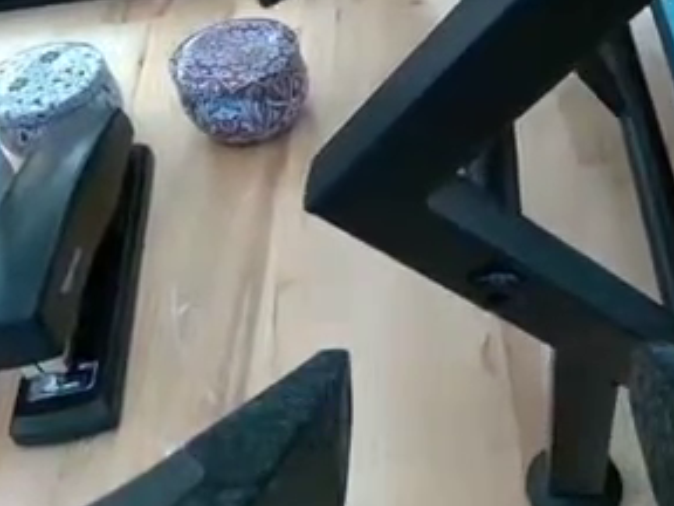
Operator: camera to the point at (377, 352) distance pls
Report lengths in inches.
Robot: The depth is 11.0 inches.
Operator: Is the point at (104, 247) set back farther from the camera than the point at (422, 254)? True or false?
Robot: true
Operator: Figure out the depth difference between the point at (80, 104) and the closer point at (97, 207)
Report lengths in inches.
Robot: That's about 2.5 inches.
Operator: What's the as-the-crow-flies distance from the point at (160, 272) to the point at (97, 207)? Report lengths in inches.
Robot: 1.5 inches or so.
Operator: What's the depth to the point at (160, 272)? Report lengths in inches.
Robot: 13.0 inches.
